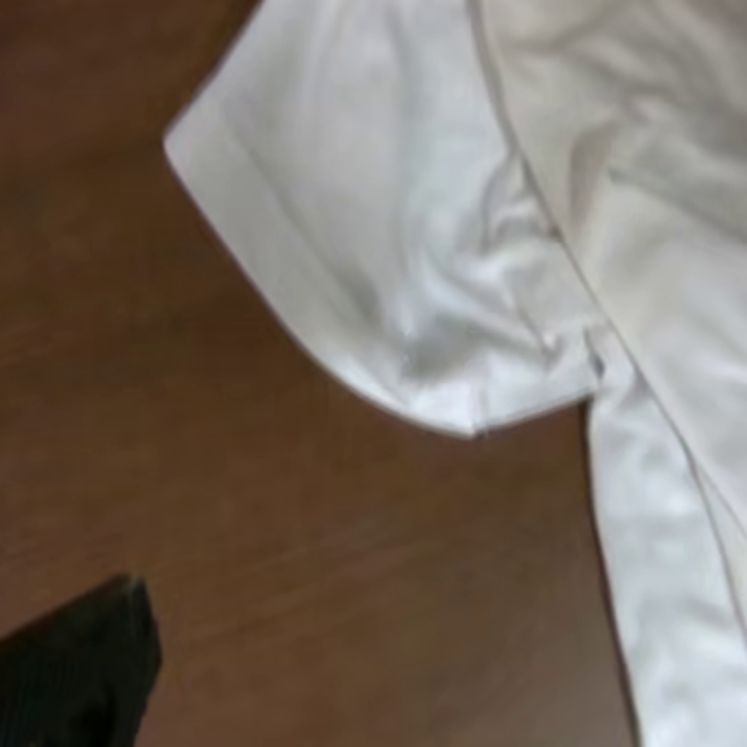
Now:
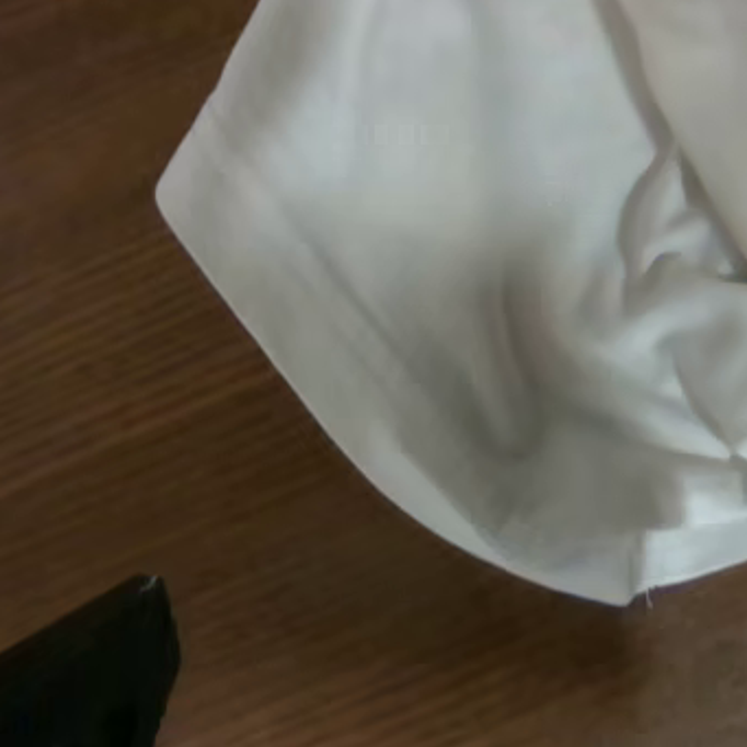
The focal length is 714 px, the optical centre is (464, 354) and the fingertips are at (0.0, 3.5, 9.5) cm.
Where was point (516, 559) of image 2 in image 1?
[407, 403]
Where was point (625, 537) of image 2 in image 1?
[475, 391]
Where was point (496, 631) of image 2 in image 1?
[390, 451]
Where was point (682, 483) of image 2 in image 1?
[510, 359]
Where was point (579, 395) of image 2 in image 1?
[450, 302]
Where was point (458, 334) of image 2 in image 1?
[373, 258]
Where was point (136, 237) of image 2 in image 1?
[147, 175]
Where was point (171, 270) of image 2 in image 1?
[173, 201]
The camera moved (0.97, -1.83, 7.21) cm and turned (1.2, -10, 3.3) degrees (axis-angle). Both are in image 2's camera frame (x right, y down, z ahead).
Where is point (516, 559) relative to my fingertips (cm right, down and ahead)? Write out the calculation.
Same point in image 1: (407, 403)
Lens distortion: small
Without the rotation = (407, 403) rotated by (-1.2, 10, -3.3) degrees = (535, 418)
Parallax in y = 418 - 559 = -141 px
Pixels from centre = 418 - 354 = 64 px
Depth = (focal length * move down - pixels from centre * move ahead) / parallax = (714 * (-1.83) - 64 * 7.21) / (-141) = (-1306.62 - 461.44) / (-141) = -1768.06 / (-141) = 12.5 cm
Right of the camera = (x - centre x) * depth / focal length = (516 - 464) * 12.5 / 714 = 0.9 cm
Down from the camera = (y - centre y) * depth / focal length = (559 - 354) * 12.5 / 714 = 3.6 cm
From the fingertips = (right, down, depth) - fingertips = (0.9, 3.6, 12.5) - (0.0, 3.5, 9.5) = (0.9, 0.1, 3.0) cm
Between the fingers? no
